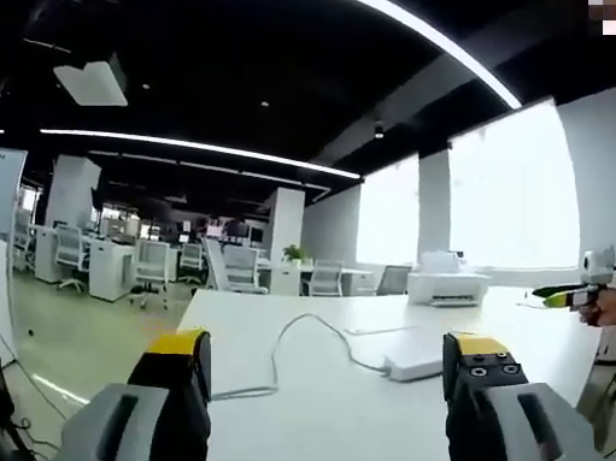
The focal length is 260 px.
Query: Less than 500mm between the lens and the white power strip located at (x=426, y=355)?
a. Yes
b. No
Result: a.
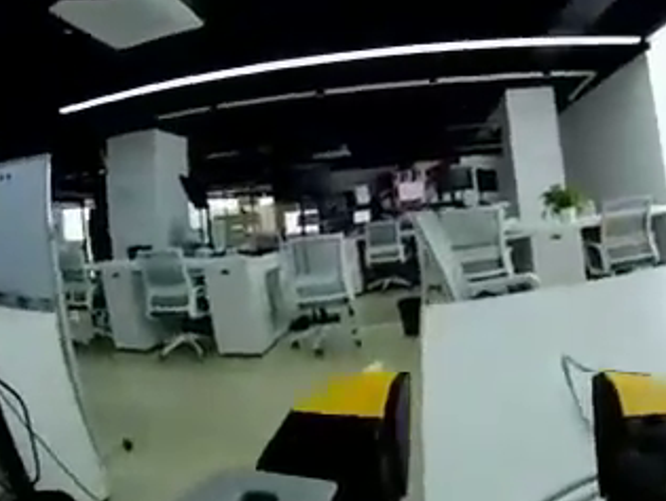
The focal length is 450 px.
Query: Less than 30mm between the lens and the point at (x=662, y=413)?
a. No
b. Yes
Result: a.
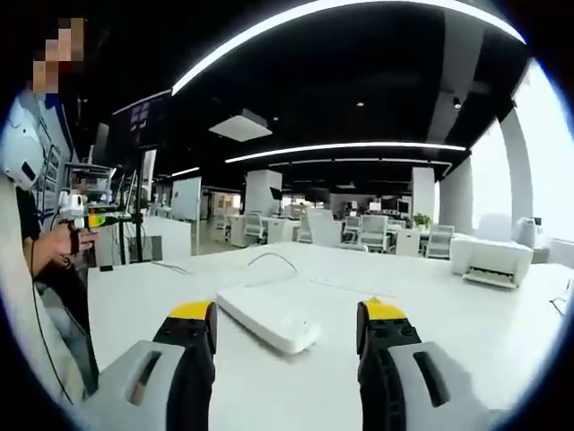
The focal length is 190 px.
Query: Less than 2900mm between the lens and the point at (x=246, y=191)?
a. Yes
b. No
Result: b.
